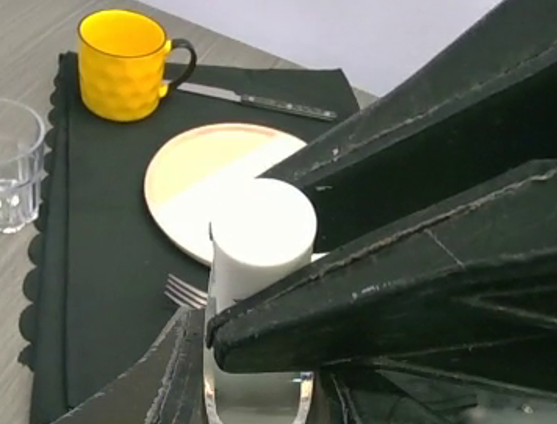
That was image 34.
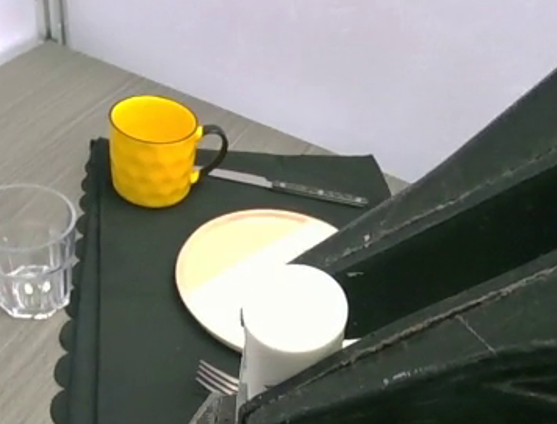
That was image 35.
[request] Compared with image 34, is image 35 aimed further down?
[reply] no
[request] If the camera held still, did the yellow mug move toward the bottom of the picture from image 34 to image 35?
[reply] yes
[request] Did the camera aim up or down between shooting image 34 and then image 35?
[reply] up
